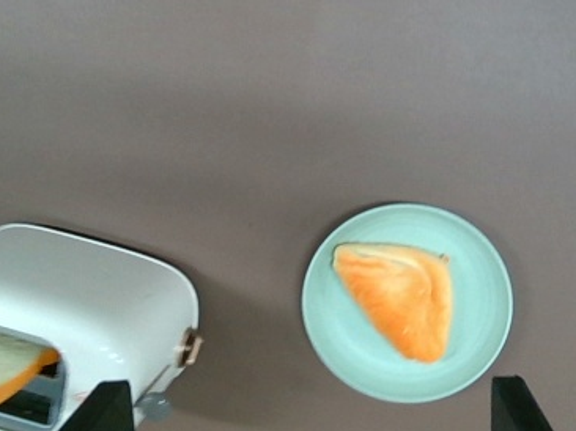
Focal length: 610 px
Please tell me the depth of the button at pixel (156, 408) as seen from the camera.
514 millimeters

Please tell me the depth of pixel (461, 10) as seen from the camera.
530 millimeters

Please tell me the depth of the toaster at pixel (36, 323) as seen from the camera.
498 millimeters

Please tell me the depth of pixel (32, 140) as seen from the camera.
641 millimeters

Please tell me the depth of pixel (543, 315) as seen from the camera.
582 millimeters

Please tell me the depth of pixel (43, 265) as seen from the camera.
572 millimeters

